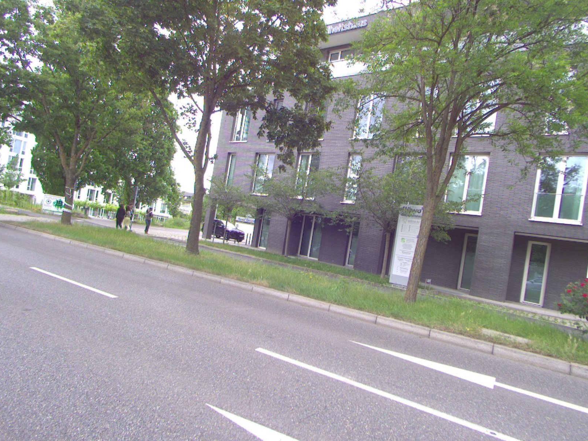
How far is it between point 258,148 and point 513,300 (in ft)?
55.1

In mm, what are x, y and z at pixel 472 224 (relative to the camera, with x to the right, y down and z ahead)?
(7920, 176, 16040)

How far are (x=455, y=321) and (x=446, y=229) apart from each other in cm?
826

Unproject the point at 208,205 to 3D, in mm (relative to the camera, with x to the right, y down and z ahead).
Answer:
(-5072, -867, 21617)

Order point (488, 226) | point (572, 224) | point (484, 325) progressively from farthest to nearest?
1. point (488, 226)
2. point (572, 224)
3. point (484, 325)

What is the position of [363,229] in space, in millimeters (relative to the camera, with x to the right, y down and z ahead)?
(3176, 411, 16633)

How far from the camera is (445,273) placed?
17773 mm

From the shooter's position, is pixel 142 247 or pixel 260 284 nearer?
pixel 260 284

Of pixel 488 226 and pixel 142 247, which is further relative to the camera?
pixel 488 226

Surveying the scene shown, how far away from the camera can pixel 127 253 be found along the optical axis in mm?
11161

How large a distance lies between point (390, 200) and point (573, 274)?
8.85m

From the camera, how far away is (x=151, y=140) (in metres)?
34.0

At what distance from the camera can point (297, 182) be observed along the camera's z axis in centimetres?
1842

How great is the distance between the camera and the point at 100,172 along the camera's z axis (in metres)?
31.2

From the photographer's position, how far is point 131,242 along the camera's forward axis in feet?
46.4

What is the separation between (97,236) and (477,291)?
650 inches

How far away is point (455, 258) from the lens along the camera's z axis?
17.6 metres

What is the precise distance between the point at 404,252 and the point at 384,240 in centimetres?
506

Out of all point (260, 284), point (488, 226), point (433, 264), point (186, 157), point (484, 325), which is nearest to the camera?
point (484, 325)

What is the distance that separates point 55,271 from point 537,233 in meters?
16.4

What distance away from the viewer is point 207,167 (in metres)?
13.3

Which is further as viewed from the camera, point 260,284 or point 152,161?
point 152,161

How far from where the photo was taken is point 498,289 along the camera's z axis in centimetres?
1511
